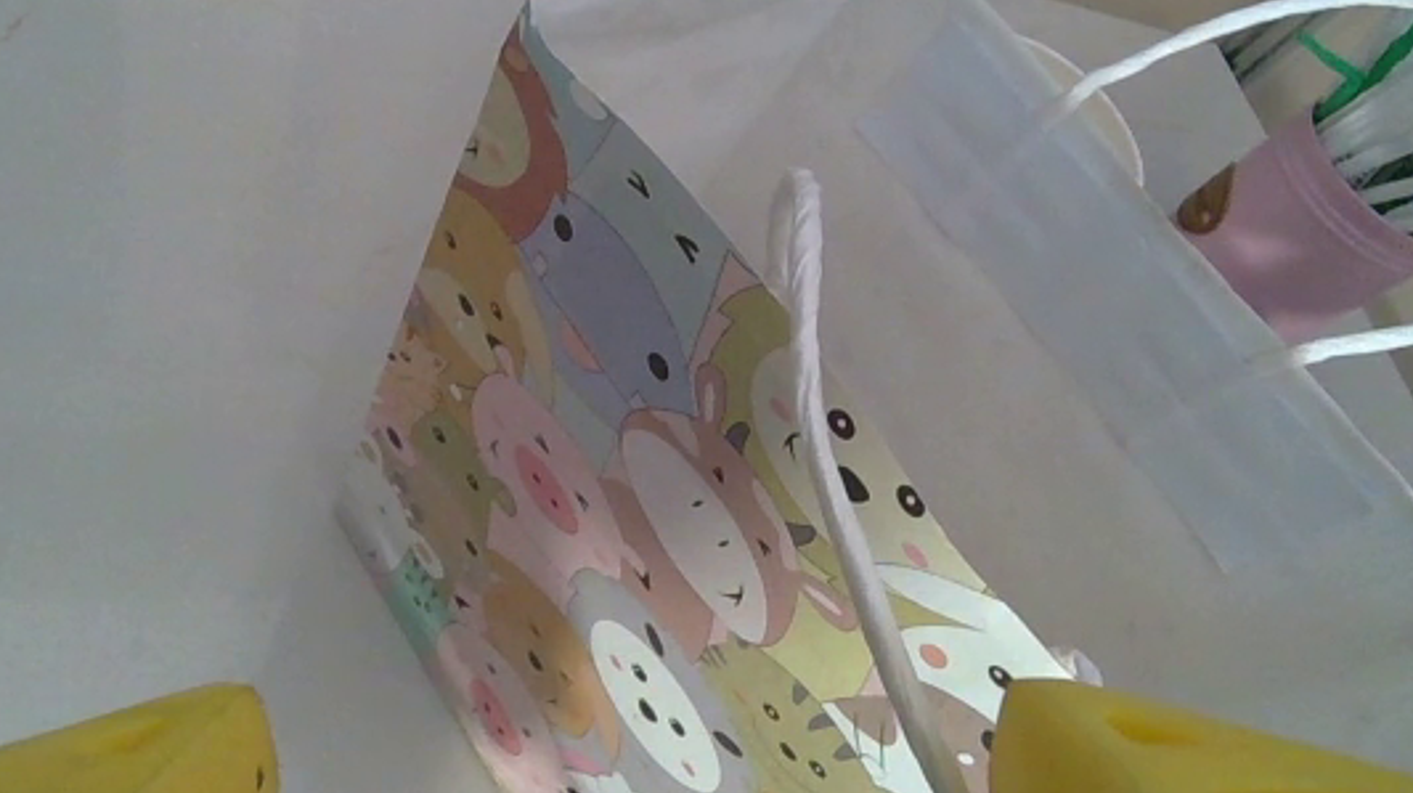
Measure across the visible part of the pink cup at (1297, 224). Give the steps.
Real size ≈ 9.9 cm
Edge pixels: (1239, 163), (1369, 300)
Size in the image = sqrt((1369 - 1239)^2 + (300 - 163)^2) = 189 px
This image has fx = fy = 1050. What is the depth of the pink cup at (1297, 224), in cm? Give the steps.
Distance from the camera = focal length * real size / size in the image = 1050 * 9.9 / 189 = 55.0 cm
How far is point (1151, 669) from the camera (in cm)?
25.6
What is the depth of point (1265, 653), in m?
0.24
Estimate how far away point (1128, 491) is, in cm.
26.7
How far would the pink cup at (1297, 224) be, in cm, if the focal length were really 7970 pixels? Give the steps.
Distance from the camera = focal length * real size / size in the image = 7970 * 9.9 / 189 = 417.5 cm
